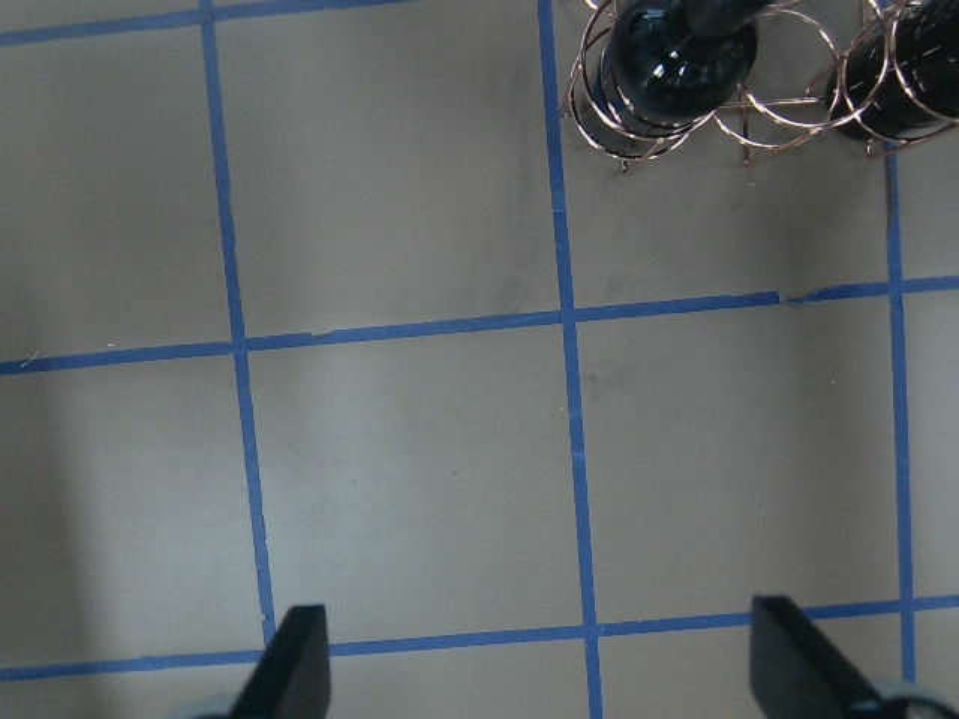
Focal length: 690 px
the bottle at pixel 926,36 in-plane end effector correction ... 22.3 centimeters to the right, 21.0 centimeters up
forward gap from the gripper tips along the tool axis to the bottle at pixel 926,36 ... 22.3 centimeters
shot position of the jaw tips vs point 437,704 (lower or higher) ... higher
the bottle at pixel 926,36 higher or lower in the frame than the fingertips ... higher
